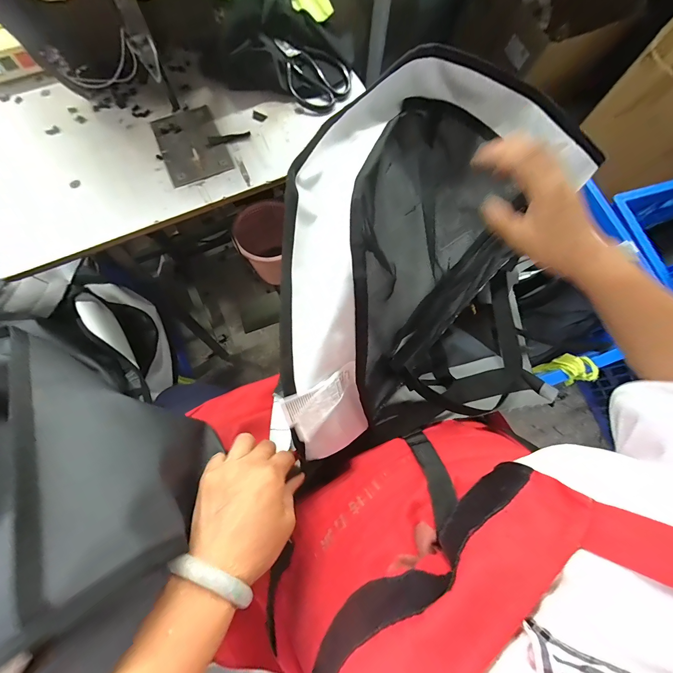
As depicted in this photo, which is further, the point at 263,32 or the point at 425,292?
the point at 263,32

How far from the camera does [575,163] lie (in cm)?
40.4

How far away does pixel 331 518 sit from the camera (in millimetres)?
321

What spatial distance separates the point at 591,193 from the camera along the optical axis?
84.0 centimetres

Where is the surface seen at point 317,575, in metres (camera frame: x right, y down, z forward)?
(-0.018, 0.231, 0.300)

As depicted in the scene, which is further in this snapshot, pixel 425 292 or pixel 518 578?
pixel 425 292

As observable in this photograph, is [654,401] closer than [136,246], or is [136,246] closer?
[654,401]

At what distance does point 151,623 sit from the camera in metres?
0.208

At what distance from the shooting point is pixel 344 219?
26.1 centimetres

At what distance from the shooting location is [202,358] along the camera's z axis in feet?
3.557

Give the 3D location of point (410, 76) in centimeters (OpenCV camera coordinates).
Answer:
(8.2, -29.1, 34.7)

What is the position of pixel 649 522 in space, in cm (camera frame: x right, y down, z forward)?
(19.1, 11.4, 18.9)

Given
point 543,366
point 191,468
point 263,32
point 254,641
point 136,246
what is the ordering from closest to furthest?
point 191,468
point 254,641
point 263,32
point 543,366
point 136,246

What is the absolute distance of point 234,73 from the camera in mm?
494

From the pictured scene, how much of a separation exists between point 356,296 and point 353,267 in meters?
0.026

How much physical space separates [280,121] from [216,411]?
486 millimetres

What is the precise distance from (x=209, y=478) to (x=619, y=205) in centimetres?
110.3

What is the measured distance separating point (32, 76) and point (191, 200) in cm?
37.3

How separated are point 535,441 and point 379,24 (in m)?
1.262

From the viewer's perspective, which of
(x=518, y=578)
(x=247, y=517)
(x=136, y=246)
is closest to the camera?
(x=518, y=578)

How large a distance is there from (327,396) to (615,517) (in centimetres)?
21.9

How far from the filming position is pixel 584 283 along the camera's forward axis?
0.319 m

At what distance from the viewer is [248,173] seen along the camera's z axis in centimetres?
46.9
